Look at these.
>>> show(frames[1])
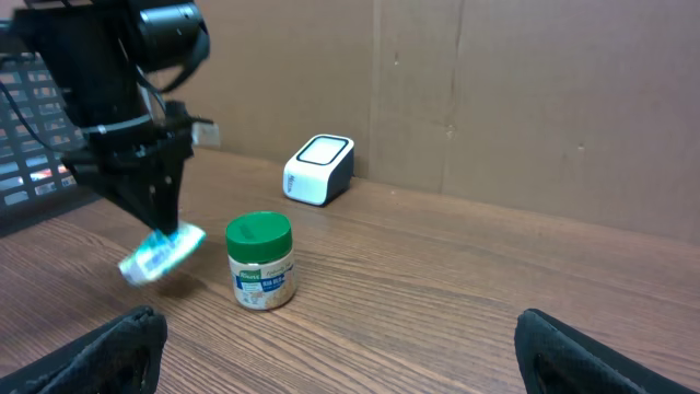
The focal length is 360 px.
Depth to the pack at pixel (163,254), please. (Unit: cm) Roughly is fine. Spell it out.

Thirty-six centimetres

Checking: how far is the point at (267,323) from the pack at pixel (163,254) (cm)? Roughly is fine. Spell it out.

Thirteen centimetres

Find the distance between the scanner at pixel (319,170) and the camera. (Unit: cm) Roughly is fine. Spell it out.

Fifty-eight centimetres

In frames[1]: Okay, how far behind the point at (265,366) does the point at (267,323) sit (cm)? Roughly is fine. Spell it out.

Five centimetres

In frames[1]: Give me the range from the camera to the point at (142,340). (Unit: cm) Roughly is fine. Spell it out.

Eight centimetres

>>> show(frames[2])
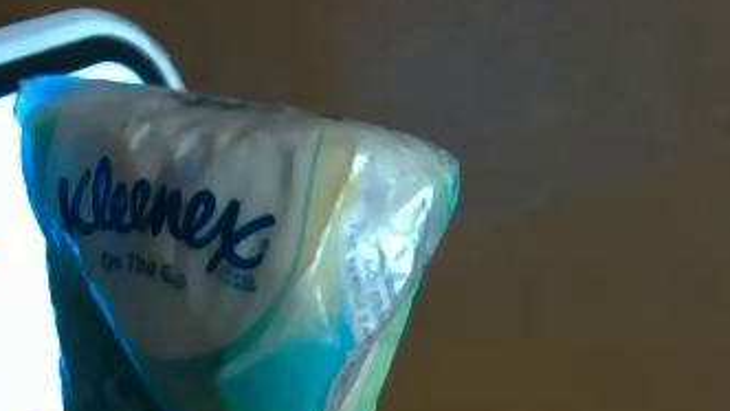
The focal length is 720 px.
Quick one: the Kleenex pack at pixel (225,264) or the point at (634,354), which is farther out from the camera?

The point at (634,354)

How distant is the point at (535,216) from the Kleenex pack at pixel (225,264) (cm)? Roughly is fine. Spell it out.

Sixteen centimetres

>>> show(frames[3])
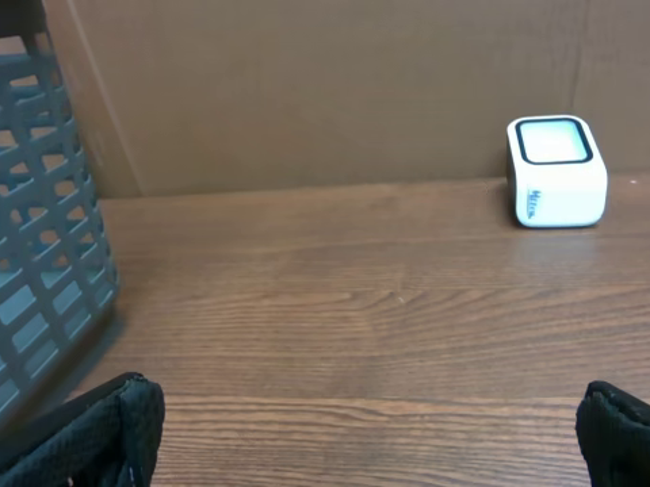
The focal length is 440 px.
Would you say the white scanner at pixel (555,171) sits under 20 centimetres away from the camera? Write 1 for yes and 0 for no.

0

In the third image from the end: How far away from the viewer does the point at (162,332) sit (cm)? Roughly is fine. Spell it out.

Nine centimetres

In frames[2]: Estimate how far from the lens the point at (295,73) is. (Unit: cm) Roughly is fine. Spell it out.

Twenty-two centimetres

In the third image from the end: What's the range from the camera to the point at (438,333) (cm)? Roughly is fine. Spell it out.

Thirty-four centimetres

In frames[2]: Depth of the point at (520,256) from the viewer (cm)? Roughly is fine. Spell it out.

Twenty-two centimetres

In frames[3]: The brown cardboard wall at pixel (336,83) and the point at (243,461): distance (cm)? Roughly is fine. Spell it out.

Forty-six centimetres

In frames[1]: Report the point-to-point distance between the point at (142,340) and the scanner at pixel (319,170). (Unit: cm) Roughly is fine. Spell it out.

Fifty-one centimetres

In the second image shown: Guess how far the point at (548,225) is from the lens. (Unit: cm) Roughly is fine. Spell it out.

Twenty-two centimetres

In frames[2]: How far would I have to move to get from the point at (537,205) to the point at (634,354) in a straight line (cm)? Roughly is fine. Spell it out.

Five centimetres

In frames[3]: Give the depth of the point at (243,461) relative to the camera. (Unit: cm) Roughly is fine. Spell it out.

Twenty-eight centimetres

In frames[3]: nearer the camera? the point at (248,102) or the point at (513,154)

The point at (513,154)

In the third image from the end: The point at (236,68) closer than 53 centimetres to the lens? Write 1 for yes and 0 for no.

0

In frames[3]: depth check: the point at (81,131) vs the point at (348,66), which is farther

The point at (81,131)

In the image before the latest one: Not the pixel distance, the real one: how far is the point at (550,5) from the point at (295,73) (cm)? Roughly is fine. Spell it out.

Eight centimetres

